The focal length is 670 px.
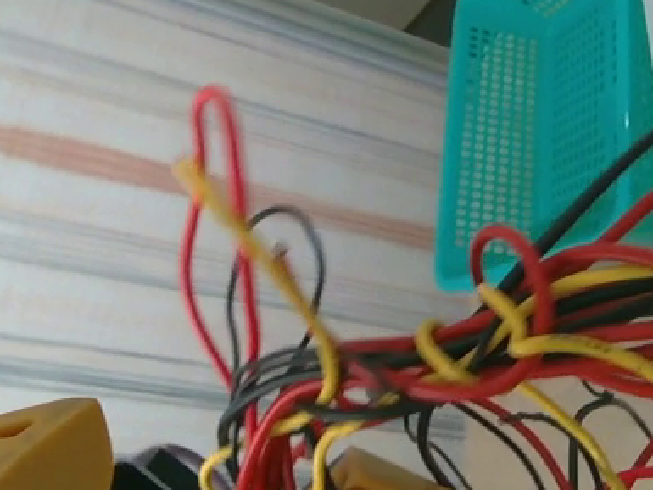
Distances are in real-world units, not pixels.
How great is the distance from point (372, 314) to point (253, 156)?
9.20 inches

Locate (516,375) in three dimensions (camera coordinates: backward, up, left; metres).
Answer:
(-0.125, -0.024, -0.036)

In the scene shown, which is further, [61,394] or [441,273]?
[61,394]

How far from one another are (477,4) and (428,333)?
64.1 cm

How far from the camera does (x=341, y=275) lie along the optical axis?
800mm

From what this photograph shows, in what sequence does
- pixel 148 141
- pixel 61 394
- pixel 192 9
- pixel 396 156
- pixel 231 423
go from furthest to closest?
pixel 396 156, pixel 192 9, pixel 148 141, pixel 61 394, pixel 231 423

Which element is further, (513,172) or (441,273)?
(513,172)

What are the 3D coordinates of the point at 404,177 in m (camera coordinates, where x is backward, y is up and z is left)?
(-0.862, 0.089, -0.102)

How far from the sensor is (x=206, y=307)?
0.74 meters

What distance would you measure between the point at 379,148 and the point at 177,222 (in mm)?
274

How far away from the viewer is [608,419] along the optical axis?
533 millimetres

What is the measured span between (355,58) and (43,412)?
833mm

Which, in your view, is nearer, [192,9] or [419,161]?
[192,9]

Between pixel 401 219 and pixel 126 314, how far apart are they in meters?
0.34

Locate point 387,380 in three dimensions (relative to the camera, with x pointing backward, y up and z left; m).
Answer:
(-0.137, -0.027, -0.013)

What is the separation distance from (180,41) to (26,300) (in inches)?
13.30

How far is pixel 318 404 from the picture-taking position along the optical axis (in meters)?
0.15

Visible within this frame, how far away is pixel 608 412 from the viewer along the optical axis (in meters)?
0.53

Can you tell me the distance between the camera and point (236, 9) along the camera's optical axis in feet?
2.69

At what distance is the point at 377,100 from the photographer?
87.2 cm

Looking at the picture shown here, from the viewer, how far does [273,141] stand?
809mm

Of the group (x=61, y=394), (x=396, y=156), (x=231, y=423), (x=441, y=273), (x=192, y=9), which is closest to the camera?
(x=231, y=423)

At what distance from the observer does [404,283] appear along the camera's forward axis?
0.82 meters
